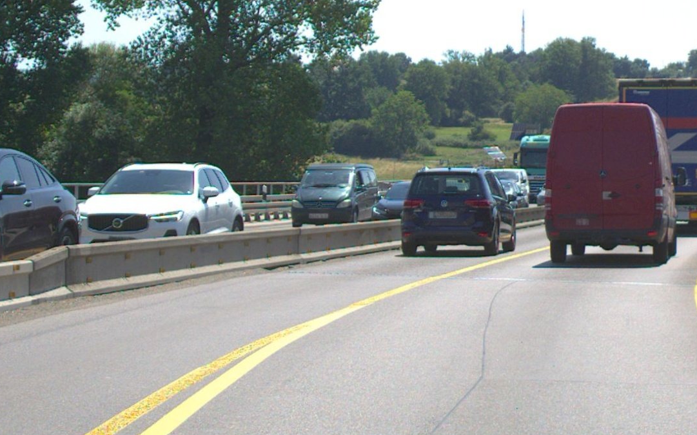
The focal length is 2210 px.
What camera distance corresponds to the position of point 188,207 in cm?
3426

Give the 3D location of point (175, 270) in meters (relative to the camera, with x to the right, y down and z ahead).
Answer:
(-2.15, 0.66, 27.55)

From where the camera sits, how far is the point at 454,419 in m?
12.9

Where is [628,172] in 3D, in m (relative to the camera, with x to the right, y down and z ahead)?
(4.47, -0.71, 35.11)

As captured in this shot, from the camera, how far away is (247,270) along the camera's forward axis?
30.6 m

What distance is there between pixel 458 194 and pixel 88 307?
17602mm

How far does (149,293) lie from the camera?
25.6 meters

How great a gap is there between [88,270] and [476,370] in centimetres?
898

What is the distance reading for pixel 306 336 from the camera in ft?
63.3

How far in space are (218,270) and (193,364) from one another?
12.9 meters

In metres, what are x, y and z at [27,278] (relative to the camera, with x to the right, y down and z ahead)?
(-3.17, 0.59, 22.01)

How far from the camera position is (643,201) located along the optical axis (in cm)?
3499

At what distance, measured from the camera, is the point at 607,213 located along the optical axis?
35.2 meters

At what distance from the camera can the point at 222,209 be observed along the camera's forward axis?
1355 inches

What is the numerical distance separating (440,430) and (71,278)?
38.7 feet

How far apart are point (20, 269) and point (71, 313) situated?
2.19 ft

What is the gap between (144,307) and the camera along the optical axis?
76.8 ft

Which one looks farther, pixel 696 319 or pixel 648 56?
pixel 648 56

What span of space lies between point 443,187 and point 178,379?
24.7 meters
